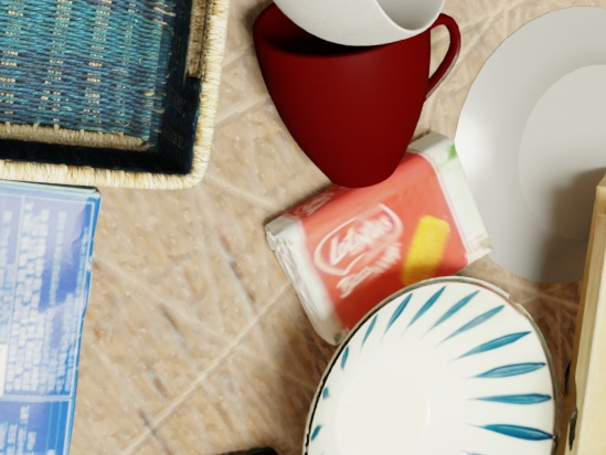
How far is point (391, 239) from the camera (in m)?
0.548
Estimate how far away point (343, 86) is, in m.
0.480
